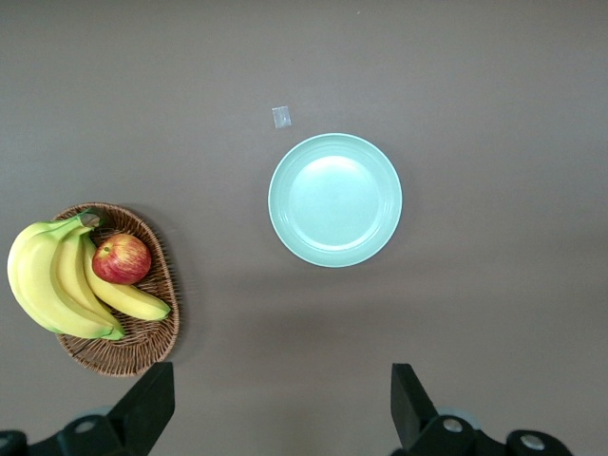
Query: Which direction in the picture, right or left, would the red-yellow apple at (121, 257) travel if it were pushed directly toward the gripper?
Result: right
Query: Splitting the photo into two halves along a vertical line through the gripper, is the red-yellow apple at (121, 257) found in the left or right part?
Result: left
